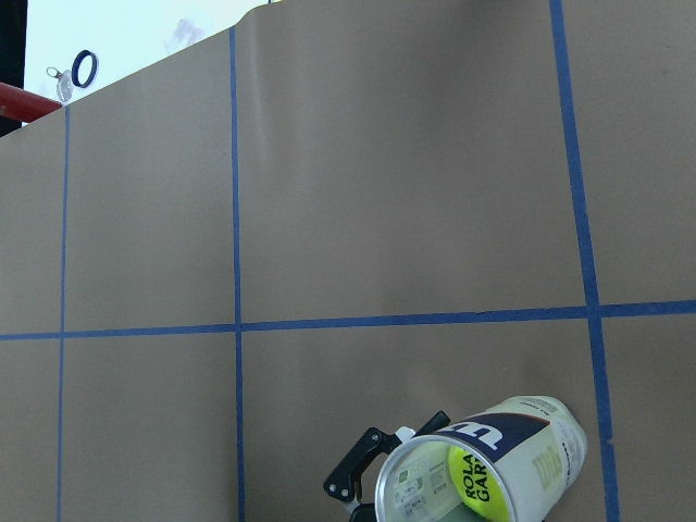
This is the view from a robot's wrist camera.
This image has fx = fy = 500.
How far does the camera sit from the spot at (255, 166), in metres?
0.629 m

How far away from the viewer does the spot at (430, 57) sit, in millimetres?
511 mm

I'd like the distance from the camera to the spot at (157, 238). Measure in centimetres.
72.2 cm

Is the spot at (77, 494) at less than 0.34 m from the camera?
no

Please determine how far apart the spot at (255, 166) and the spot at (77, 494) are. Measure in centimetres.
58.6 cm

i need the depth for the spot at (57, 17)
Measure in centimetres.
113.3 cm

